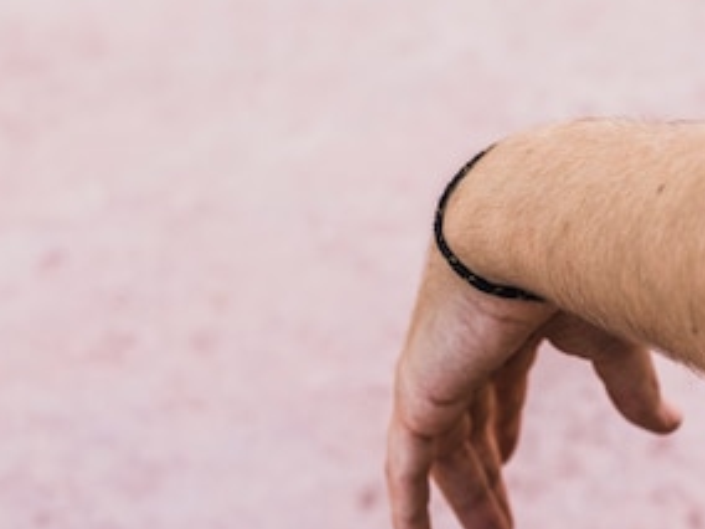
The black bracelet — depth?
A: 39.5cm
B: 85.8cm
C: 18.2cm
D: 8.4cm
B
